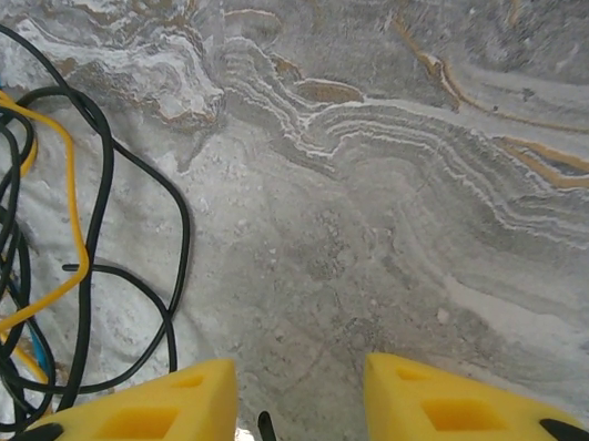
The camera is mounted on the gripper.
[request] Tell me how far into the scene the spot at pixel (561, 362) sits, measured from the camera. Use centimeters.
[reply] Estimated at 8.5 cm.
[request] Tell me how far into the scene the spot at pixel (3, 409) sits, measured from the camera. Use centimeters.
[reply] Estimated at 12.7 cm.
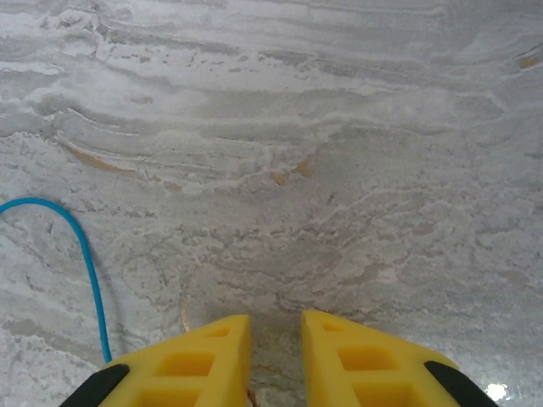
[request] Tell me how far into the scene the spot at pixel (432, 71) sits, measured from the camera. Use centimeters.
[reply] Estimated at 9.2 cm.
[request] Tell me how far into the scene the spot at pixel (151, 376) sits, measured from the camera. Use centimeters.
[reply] Estimated at 6.1 cm.
